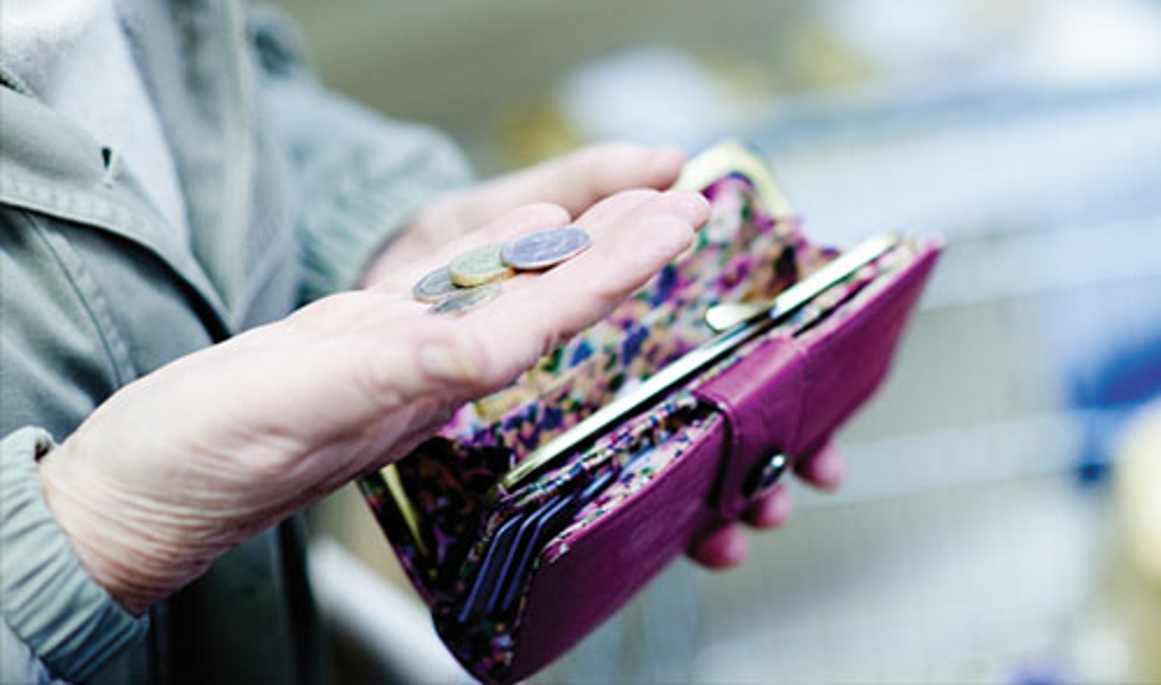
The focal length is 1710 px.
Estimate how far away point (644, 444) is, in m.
0.50
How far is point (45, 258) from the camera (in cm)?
48.6
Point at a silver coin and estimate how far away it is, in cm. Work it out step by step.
Position in the image: (544, 247)
Edges: (500, 256), (588, 238)
Span in the image = √((588 − 500)² + (256 − 238)²) = 90 px
Physical span ≈ 2.4 cm
Distance = focal length × physical span / span in the image = 1710 × 2.4 / 90 = 45.6 cm
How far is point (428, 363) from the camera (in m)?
0.39
